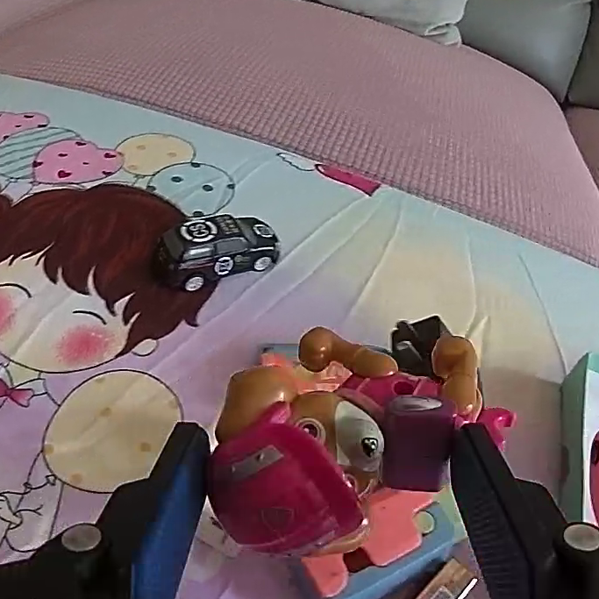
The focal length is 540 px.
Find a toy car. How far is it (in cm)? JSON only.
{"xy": [203, 250], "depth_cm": 28.0}
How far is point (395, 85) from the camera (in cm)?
57.2
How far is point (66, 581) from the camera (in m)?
0.062
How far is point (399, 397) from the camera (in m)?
0.120
